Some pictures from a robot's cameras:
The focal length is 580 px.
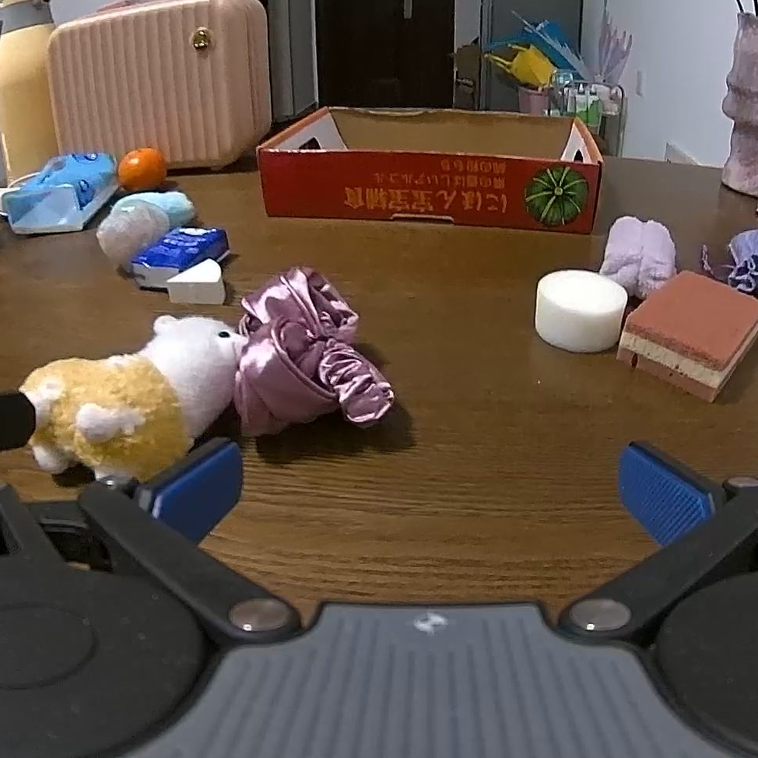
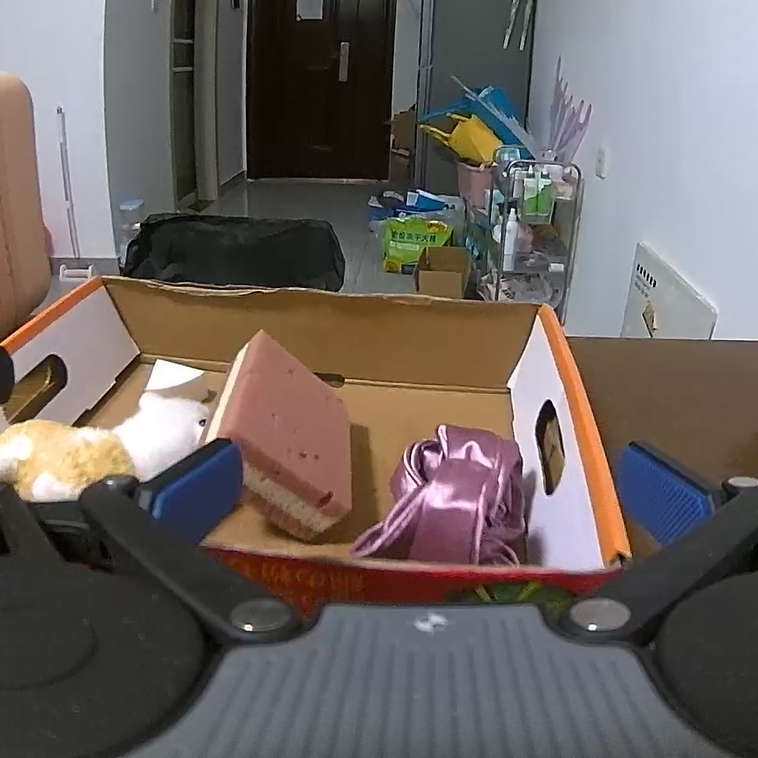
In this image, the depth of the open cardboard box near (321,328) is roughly 385 mm.
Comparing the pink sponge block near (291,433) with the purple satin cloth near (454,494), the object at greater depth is the pink sponge block.
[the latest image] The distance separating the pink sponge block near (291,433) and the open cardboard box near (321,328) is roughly 133 mm.
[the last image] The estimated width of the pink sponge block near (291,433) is 78 mm.
